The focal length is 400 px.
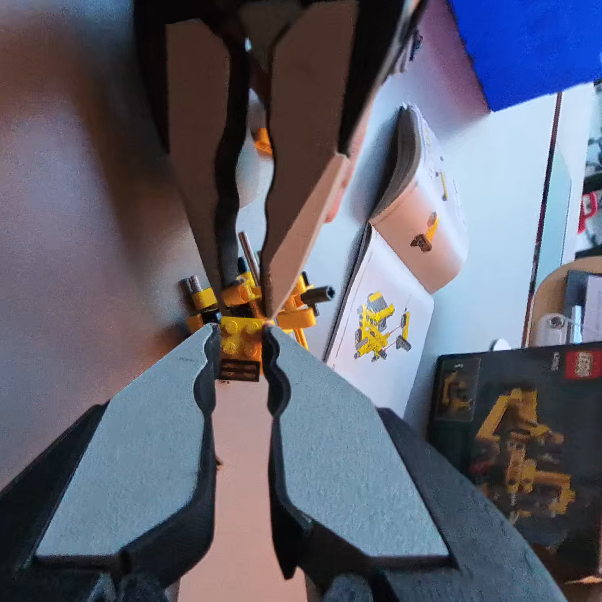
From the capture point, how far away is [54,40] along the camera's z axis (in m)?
0.17

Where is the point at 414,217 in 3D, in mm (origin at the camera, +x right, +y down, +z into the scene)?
(77, -54, 321)

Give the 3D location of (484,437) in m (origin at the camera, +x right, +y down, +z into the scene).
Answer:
(0.134, 0.107, 0.311)

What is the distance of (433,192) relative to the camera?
0.33 meters

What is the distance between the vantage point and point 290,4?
15.8 cm

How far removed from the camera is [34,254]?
0.14m

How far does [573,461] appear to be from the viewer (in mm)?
266

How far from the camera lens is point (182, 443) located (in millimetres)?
78

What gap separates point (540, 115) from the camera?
2.124ft

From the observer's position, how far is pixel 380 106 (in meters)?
0.34

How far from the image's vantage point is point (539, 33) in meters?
0.44

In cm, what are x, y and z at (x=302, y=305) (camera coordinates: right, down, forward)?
(-0.1, 0.5, 19.9)
